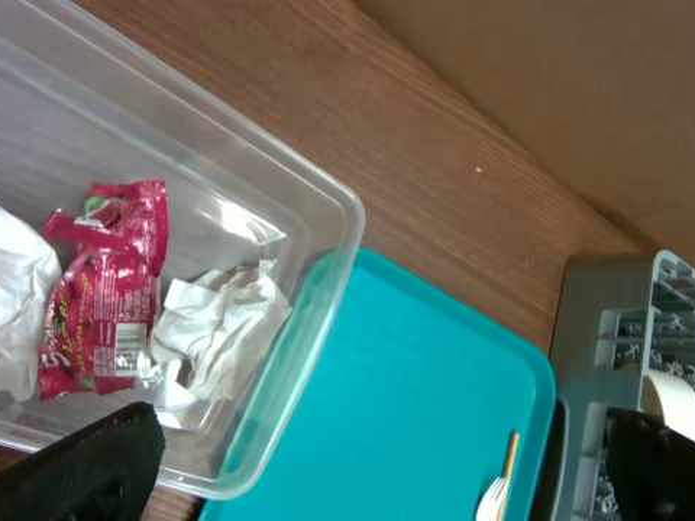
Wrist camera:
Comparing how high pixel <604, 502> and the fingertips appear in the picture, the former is lower.
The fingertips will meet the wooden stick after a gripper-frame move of 13.0cm right, 29.2cm down and 27.5cm forward.
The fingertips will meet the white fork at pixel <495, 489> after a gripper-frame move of 10.4cm right, 32.0cm down and 23.5cm forward.
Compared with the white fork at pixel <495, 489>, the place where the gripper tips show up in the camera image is higher.
